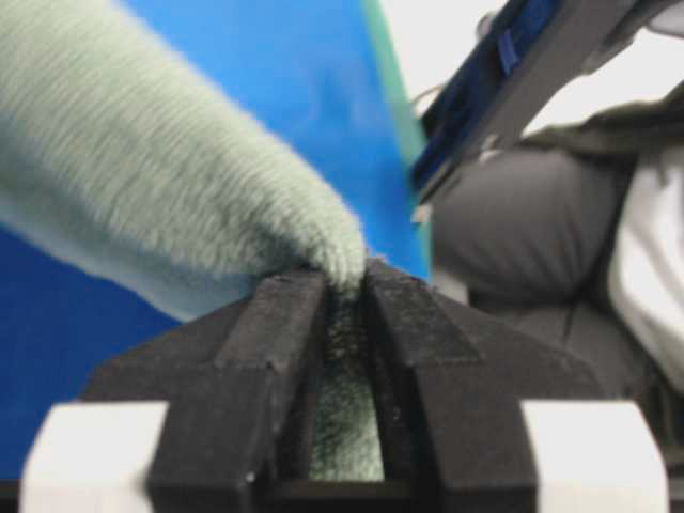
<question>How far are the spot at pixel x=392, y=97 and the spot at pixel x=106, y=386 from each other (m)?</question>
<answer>0.408 meters</answer>
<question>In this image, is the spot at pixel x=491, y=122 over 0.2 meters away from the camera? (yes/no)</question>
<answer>Yes</answer>
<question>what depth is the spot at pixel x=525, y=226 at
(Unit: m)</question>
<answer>0.566 meters</answer>
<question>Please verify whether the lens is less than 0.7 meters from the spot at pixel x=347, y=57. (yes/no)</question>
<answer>Yes</answer>
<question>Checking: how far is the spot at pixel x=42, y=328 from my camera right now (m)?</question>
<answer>0.339 meters</answer>
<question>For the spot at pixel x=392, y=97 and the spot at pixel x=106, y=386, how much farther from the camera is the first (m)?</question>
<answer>0.380 meters</answer>
